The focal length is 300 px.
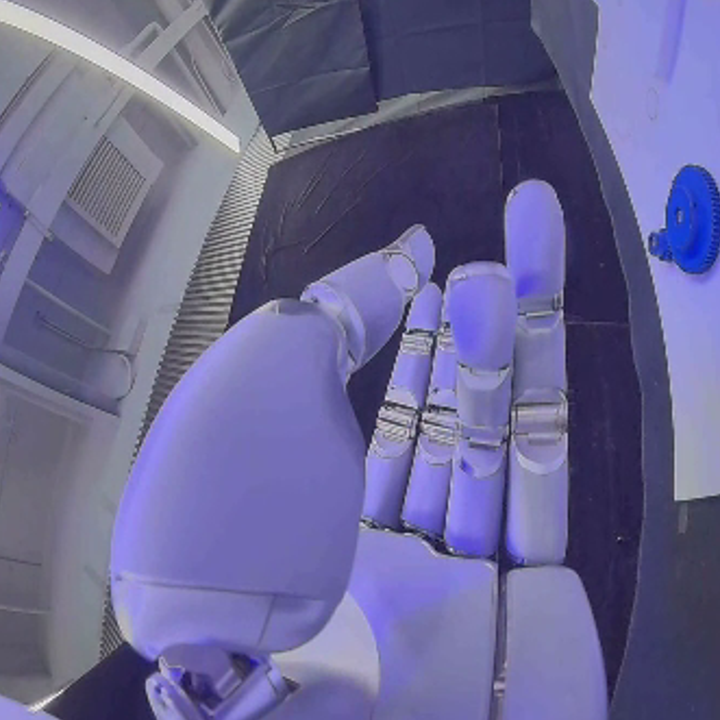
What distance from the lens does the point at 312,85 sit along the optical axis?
1082mm

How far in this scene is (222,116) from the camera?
7.413 ft

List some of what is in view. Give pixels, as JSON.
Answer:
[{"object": "gear", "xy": [692, 218]}]

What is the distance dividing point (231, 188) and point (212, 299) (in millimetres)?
716

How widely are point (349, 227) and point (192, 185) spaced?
1877 mm

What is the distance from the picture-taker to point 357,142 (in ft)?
3.980

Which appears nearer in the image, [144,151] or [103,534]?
[103,534]

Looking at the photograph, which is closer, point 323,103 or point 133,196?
point 323,103

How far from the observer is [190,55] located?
6.153 ft

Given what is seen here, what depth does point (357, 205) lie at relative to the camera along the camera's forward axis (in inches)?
42.29

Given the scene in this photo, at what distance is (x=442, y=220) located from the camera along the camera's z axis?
0.894 meters

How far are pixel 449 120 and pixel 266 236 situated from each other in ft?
2.936

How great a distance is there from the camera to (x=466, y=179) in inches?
35.49

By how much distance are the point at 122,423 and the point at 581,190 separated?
2.492 meters

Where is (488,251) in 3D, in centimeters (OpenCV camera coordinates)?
(37.8, -25.3, 80.1)

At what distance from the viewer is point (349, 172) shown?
1.160m

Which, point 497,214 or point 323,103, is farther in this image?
point 323,103

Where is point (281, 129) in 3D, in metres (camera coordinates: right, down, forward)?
(-0.391, -0.946, 1.301)
